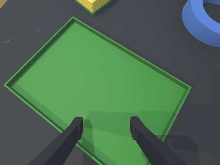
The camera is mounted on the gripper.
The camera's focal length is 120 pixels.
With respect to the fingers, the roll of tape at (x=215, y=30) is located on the right.
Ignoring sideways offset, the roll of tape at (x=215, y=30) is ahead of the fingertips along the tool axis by 5.7 cm.
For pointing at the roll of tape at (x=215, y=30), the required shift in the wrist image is up.
